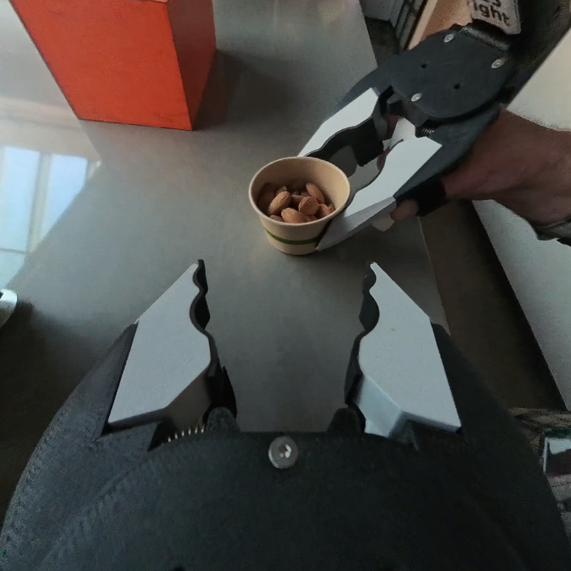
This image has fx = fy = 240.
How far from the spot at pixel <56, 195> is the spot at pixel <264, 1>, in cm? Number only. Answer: 71.5
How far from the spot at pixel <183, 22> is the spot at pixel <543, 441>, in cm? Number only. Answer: 47.6
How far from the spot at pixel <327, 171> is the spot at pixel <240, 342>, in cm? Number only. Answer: 15.3
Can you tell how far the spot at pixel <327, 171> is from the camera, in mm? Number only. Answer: 198
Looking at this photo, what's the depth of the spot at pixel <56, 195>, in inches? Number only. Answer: 8.4
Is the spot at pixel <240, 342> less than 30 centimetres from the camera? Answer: yep
